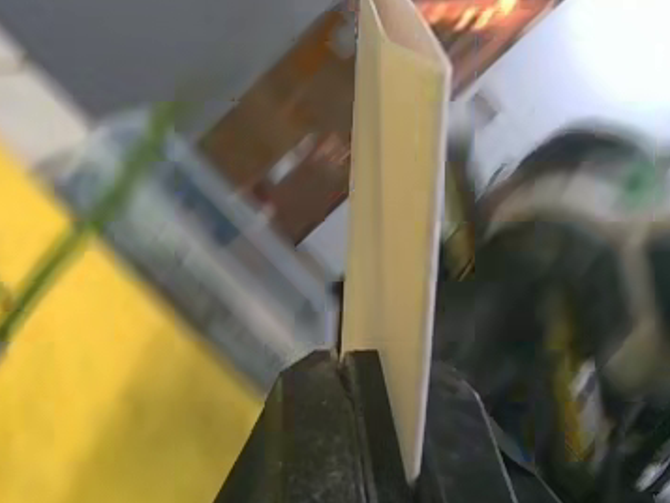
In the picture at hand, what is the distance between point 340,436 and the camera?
0.07 meters

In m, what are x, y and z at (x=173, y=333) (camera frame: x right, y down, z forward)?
(-0.097, 0.050, 0.441)

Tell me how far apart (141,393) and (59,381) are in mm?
57

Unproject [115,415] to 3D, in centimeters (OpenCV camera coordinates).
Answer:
(-10.0, 7.6, 32.9)

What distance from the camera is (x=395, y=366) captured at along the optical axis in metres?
0.07

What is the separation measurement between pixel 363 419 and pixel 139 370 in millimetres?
328

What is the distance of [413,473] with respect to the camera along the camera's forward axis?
0.208 ft

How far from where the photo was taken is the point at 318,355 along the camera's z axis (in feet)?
0.26

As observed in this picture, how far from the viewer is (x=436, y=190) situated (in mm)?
62

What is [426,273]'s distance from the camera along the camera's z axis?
0.06 metres

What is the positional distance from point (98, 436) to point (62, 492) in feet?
0.14

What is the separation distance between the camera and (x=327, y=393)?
0.238 feet

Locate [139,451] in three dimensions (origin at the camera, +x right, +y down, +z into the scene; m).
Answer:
(-0.088, 0.090, 0.322)

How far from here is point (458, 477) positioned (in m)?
0.06

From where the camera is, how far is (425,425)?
6.8 cm
